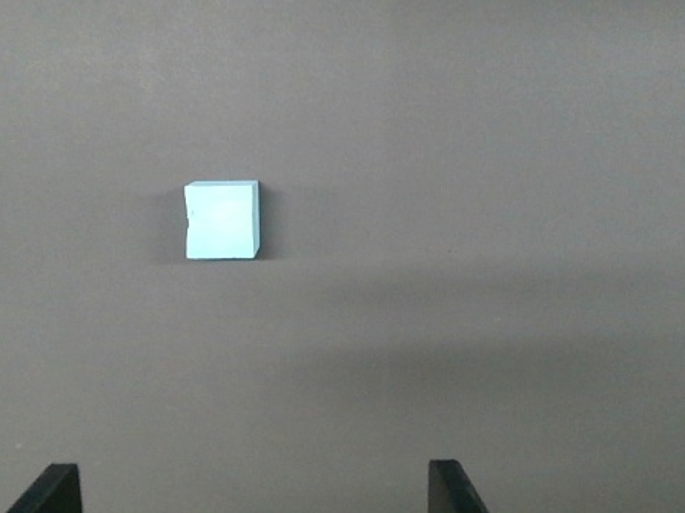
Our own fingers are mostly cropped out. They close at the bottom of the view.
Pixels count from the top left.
In the left-right direction, how far is the blue block from the fingers? Reply in plain English. Roughly 5.0 centimetres left for the blue block.
Do the fingers need to come up or go down in the wrist cam's view to aim at the blue block? Reply in plain English. Up, toward the blue block.
Still short of the blue block after the jaws advance 59 centimetres straight ahead? Return a boolean. False
